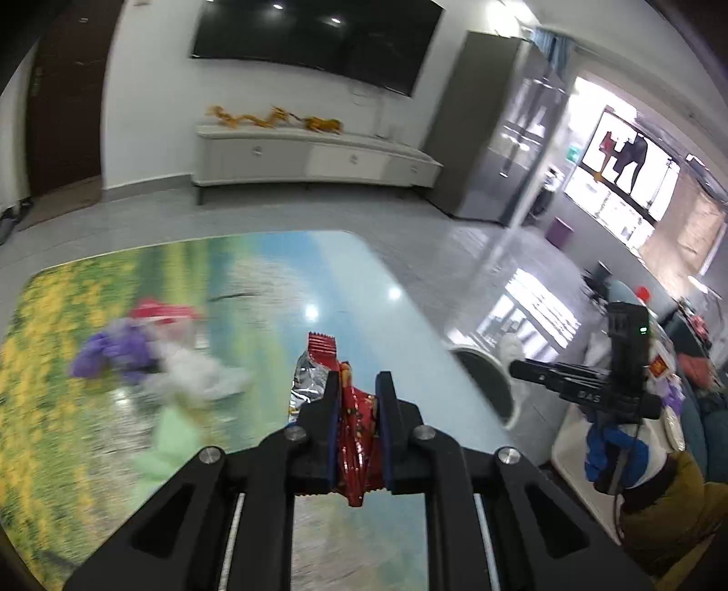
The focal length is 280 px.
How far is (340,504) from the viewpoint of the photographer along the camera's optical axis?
0.18 meters

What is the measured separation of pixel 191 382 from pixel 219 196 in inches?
60.11

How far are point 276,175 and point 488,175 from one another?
5.433 feet

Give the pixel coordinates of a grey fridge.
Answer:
[501, 127]

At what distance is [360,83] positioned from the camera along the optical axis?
1.45 meters

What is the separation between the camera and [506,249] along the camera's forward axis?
7.032 feet

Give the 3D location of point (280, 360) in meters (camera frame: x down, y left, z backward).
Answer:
(0.051, 0.076, -0.257)

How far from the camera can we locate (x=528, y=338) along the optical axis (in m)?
1.27

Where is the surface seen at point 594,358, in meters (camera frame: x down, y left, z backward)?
(0.247, -1.109, -0.963)

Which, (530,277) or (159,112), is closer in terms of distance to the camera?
(159,112)

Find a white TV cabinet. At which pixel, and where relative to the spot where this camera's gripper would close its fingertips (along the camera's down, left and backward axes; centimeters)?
(314,159), offset (-90.3, 26.8, -134.3)

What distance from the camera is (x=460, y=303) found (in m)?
1.30

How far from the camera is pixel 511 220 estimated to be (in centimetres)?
258.1

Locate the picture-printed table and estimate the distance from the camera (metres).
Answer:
(273, 282), 0.330 metres

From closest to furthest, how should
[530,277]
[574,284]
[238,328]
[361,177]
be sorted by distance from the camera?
1. [238,328]
2. [361,177]
3. [530,277]
4. [574,284]

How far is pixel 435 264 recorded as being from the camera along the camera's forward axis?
1492 mm

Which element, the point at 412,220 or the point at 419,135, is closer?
the point at 412,220

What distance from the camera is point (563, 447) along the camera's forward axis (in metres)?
0.64

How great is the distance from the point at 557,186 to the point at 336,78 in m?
3.28

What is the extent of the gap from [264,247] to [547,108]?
2861 millimetres
